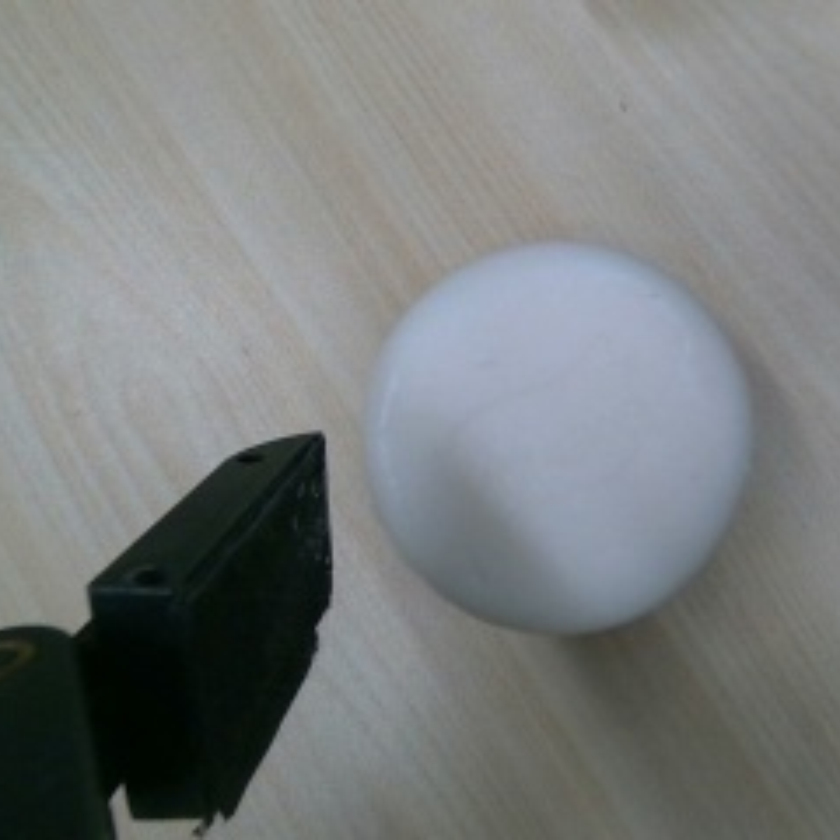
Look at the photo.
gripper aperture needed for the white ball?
62 millimetres
